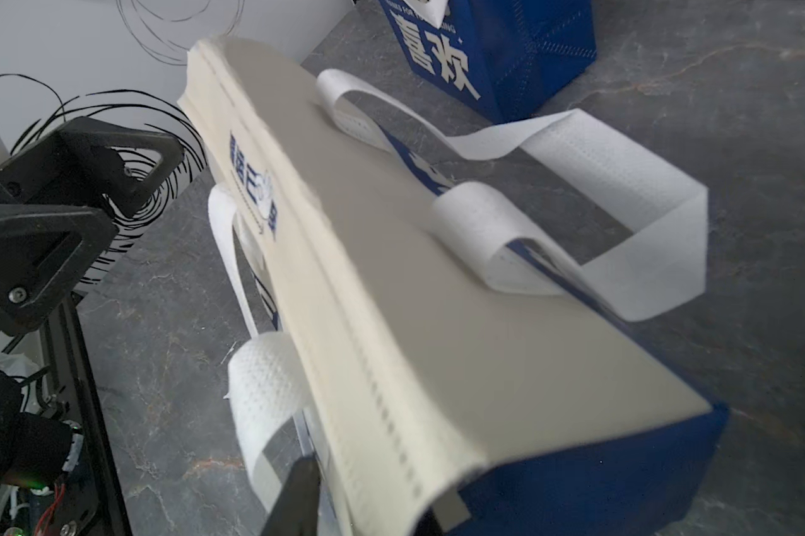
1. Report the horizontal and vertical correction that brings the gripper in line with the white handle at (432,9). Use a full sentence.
In its own frame, the gripper should go toward the white handle at (432,9) by 0.066 meters right and 0.086 meters up.
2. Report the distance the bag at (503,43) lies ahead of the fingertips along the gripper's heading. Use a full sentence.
Counting only the direction the gripper points, the bag at (503,43) is ahead of the jaw tips by 0.332 meters.
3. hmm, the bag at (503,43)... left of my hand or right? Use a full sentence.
The bag at (503,43) is positioned to the gripper's right.
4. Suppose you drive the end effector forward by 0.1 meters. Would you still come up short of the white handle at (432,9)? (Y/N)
Y
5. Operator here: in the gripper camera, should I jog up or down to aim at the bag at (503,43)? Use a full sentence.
To point straight at the bag at (503,43), the robot's hand shifts in its camera picture up.
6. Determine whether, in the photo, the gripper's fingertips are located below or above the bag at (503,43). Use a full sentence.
In the photo, the gripper's fingertips are below the bag at (503,43).
